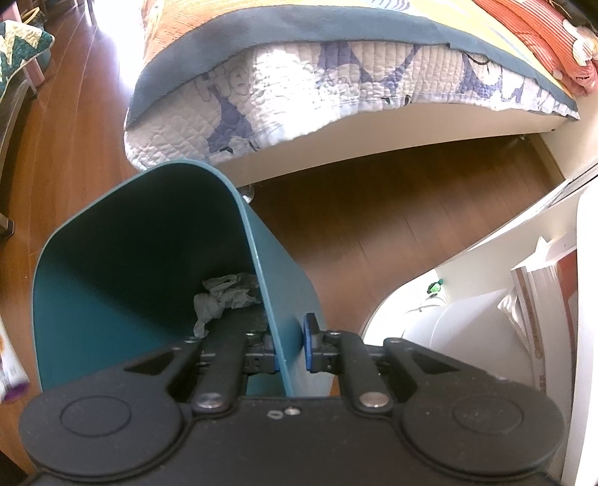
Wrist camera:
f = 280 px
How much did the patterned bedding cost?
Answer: I can't tell what the bedding cost from the photo.
What is the Euclidean distance between the crumpled grey tissue @ column 224, row 295 and the quilted blanket @ column 336, row 79? Roughly is fine. Reply in plain English.
Answer: Around 235 mm, point to point.
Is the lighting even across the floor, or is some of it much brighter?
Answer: It is uneven, with a bright glare on the floor near the top left.
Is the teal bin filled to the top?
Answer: No, the bin is mostly empty.
What's the range from the camera to the crumpled grey tissue @ column 224, row 295? Roughly is fine. Reply in plain English.
Answer: That's 280 mm.
please estimate depth for the spot at pixel column 213, row 188
Roughly is fine. Reply in plain English.
Answer: Maybe 139 mm.
